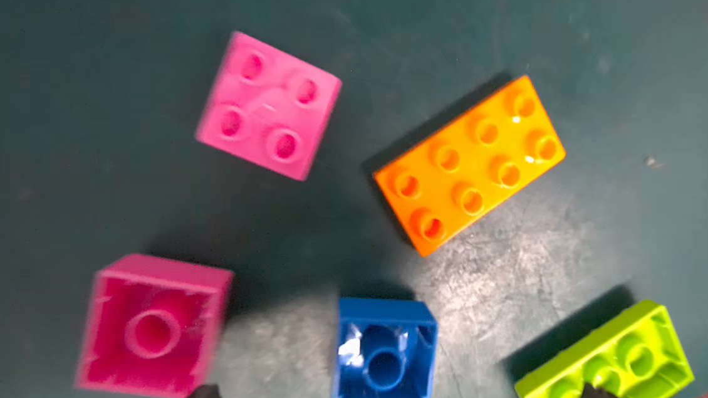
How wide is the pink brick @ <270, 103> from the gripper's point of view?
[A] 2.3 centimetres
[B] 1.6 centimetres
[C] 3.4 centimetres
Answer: C
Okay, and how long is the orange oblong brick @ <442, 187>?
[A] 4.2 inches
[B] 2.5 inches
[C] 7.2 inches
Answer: B
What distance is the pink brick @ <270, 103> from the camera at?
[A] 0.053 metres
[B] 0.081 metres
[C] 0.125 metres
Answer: C
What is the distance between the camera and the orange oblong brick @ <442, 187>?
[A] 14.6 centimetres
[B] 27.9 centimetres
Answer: A
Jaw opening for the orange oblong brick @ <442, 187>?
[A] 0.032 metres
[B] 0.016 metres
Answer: A
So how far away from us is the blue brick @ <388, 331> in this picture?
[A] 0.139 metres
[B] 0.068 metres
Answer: A
